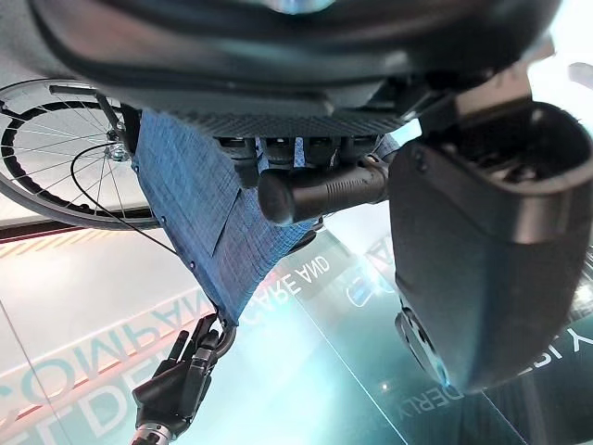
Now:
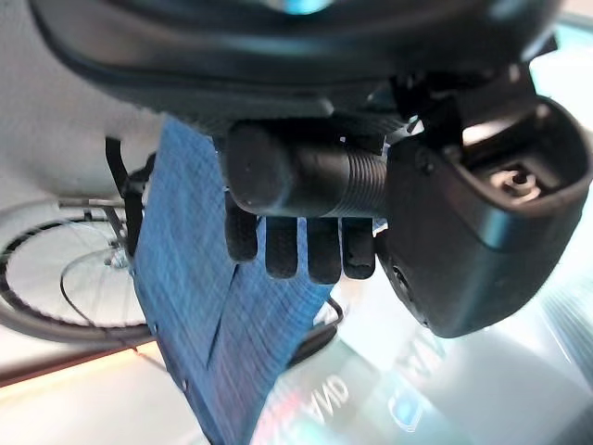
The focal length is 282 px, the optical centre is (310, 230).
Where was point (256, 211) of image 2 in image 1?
on the gripper
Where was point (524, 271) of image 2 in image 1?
on the gripper
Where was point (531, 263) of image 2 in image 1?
on the gripper
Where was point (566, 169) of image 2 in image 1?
on the gripper
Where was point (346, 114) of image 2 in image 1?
on the gripper
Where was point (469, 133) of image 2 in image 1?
moved
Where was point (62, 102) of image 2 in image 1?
out of view
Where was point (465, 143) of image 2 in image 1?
moved
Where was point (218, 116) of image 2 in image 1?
on the gripper
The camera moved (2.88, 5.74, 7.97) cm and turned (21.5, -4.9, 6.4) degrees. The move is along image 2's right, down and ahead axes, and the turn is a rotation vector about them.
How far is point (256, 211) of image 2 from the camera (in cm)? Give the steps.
Same point in image 1: it moves with the camera, so can't triangulate
Depth ≈ 8.8 cm
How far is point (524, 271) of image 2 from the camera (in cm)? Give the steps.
Same point in image 1: it moves with the camera, so can't triangulate
Depth ≈ 5.4 cm
